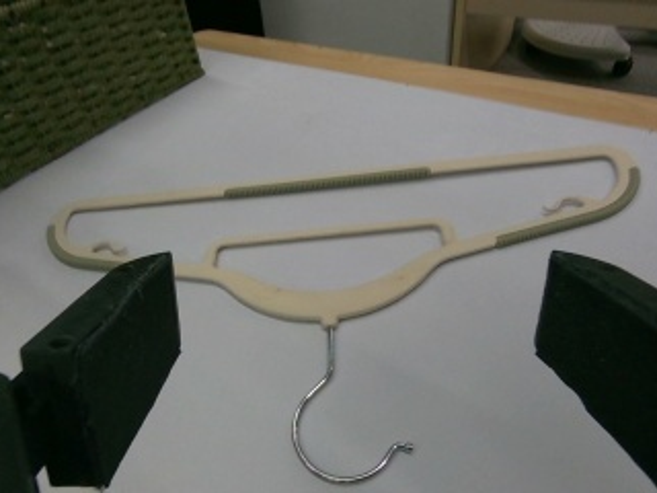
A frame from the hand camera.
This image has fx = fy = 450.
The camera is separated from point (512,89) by 17.2in.
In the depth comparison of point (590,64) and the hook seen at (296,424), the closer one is the hook seen at (296,424).
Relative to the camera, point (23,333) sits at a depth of 10.1in.
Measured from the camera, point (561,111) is 15.7in away.
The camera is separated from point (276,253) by 11.1in.
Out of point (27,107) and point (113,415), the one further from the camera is point (27,107).
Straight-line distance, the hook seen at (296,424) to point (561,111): 14.1in.
